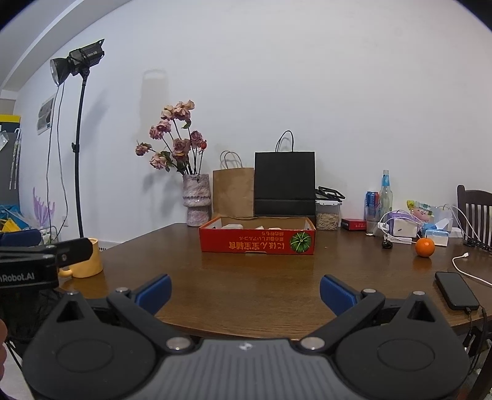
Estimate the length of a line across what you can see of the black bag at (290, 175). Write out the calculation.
Physical size ~ 24.9 cm
Edge pixels: (254, 175), (315, 176)
Size in the image = sqrt((315 - 254)**2 + (176 - 175)**2) = 61 px
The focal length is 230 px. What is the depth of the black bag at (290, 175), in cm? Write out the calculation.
Depth = focal length * physical size / size in the image = 230 * 24.9 / 61 = 93.9 cm
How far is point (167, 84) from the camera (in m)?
1.063
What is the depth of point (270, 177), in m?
0.930
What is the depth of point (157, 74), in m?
1.064
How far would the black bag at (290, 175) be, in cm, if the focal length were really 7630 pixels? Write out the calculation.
Depth = focal length * physical size / size in the image = 7630 * 24.9 / 61 = 3114.5 cm
